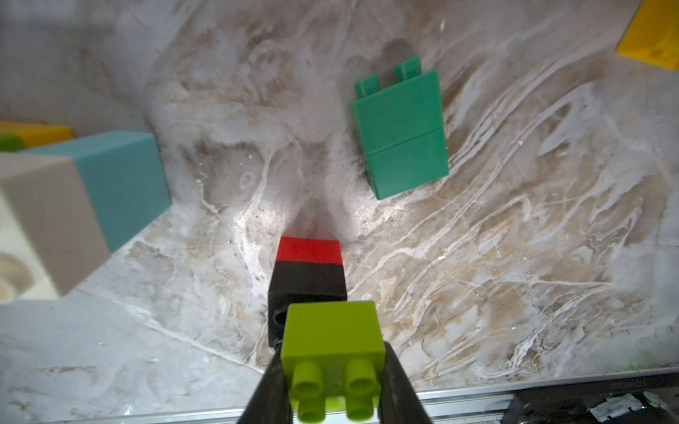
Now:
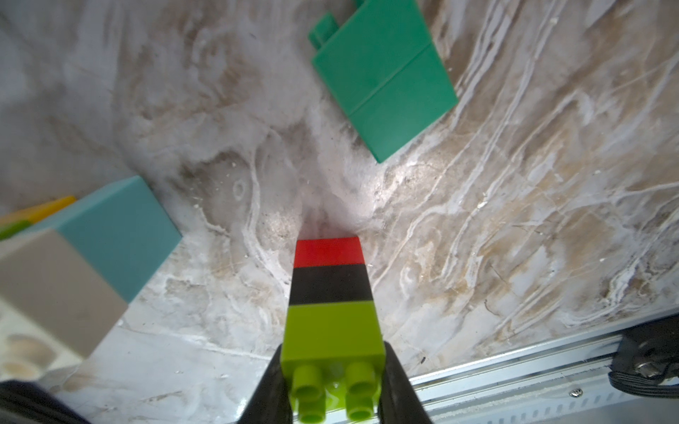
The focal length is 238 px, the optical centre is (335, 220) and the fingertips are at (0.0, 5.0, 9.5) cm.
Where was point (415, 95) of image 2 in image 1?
[420, 159]
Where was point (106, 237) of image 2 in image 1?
[115, 183]
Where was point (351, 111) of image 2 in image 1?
[370, 152]
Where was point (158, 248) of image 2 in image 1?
[150, 209]
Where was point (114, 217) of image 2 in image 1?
[125, 167]
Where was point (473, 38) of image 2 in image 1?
[467, 132]
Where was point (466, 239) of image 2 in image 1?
[422, 283]
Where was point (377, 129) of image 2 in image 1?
[385, 173]
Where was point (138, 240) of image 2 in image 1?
[137, 195]
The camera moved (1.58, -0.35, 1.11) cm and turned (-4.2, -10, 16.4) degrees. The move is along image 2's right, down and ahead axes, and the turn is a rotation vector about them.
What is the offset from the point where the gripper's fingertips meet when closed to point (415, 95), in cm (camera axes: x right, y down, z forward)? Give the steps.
In image 1: (420, 159)
Lens distortion: small
With the camera's turn undone = (420, 159) rotated by (4.2, 10, -16.4) degrees = (447, 104)
Disparity in x = 447 - 415 = 32 px
Pixels from centre = 447 - 335 = 112 px
Depth = (focal length × move right - pixels from centre × move ahead) / disparity = (238 × 1.58 - 112 × 1.11) / 32 = (376.04 - 124.32) / 32 = 251.72 / 32 = 7.9 cm
Right of the camera ≈ 2.7 cm
Down from the camera ≈ -3.9 cm
Offset = (right, down, depth) - fingertips = (2.7, -3.9, 7.9) - (0.0, 5.0, 9.5) = (2.7, -8.9, -1.6) cm
If I closed now, would that point be between the fingertips? no
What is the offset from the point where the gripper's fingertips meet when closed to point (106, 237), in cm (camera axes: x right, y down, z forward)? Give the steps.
In image 1: (115, 183)
Lens distortion: small
With the camera's turn undone = (115, 183) rotated by (4.2, 10, -16.4) degrees = (177, 222)
Disparity in x = 177 - 106 = 71 px
Pixels from centre = 177 - 335 = -158 px
Depth = (focal length × move right - pixels from centre × move ahead) / disparity = (238 × 1.58 - (-158) × 1.11) / 71 = (376.04 - (-175.38)) / 71 = 551.42 / 71 = 7.8 cm
Right of the camera = (x - centre x) × depth / focal length = (106 - 335) × 7.8 / 238 = -7.5 cm
Down from the camera = (y - centre y) × depth / focal length = (237 - 220) × 7.8 / 238 = 0.6 cm
Offset = (right, down, depth) - fingertips = (-7.5, 0.6, 7.8) - (0.0, 5.0, 9.5) = (-7.5, -4.4, -1.7) cm
If I closed now, would that point be between the fingertips? no
